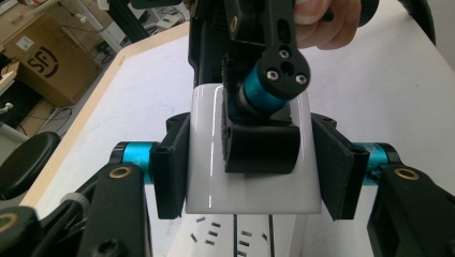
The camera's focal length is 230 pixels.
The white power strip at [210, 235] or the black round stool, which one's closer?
the white power strip
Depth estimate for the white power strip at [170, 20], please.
2.38 metres
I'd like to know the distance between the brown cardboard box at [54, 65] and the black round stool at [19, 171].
1.77 metres
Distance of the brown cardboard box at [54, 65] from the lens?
2.25 metres
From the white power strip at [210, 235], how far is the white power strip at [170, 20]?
2.57 metres
